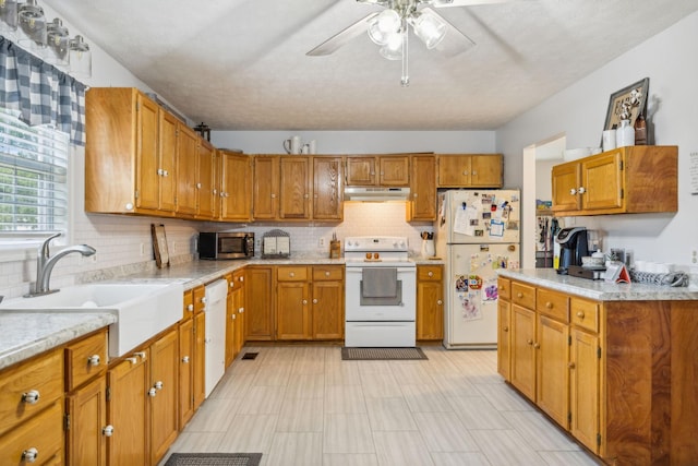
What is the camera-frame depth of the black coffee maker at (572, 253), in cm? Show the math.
Edges: (566, 227), (566, 274)
Actual span across the view: about 34.6 cm
Span in the image = 274 - 227 = 47 px
Focal length: about 390 px
Depth = focal length * actual span / span in the image = 390 * 34.6 / 47 = 287.1 cm
